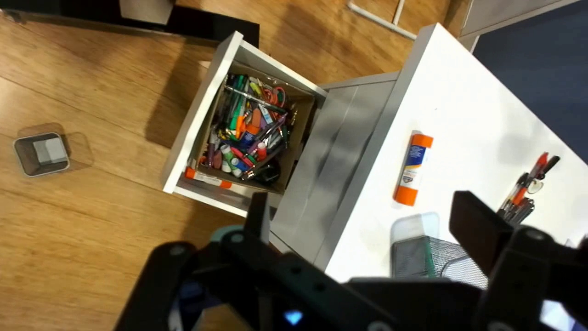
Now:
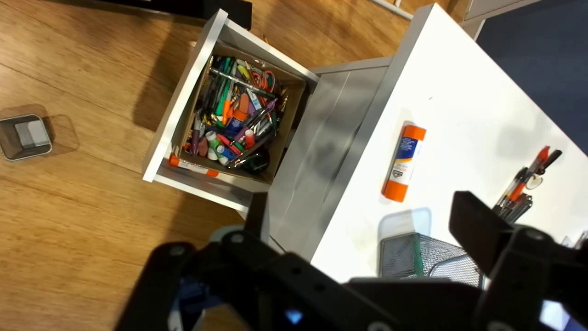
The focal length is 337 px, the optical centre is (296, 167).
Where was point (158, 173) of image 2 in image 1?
[177, 184]
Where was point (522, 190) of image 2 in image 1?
[523, 194]
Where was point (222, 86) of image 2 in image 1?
[235, 102]
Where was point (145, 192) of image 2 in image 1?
[156, 206]
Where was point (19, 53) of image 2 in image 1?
[39, 74]
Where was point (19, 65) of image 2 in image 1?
[38, 86]
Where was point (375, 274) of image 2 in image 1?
[387, 275]
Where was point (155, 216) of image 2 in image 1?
[166, 230]
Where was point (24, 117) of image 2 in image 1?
[43, 135]
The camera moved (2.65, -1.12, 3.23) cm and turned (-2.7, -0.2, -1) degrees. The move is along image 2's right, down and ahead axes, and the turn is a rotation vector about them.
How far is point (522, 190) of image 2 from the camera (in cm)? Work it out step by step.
Match in image 1: (523, 194)
Lens distortion: small
With the camera's turn undone = (523, 194) rotated by (2.7, 0.2, 1) degrees = (524, 182)
Parallax in y = 182 - 190 = -8 px, too small to triangulate
Depth by eye ≈ 63.1 cm
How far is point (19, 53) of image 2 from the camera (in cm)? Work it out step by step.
Match in image 1: (39, 74)
Lens distortion: small
With the camera's turn undone = (39, 74) rotated by (2.7, 0.2, 1) degrees = (39, 52)
Parallax in x = 39 - 19 = 20 px
Pixels from centre = 39 - 296 = -257 px
Depth = (focal length · move right - pixels from centre · move ahead) / parallax = (337 · 2.65 - (-257) · 3.23) / 20 = (893.05 - (-830.11)) / 20 = 1723.16 / 20 = 86.2 cm
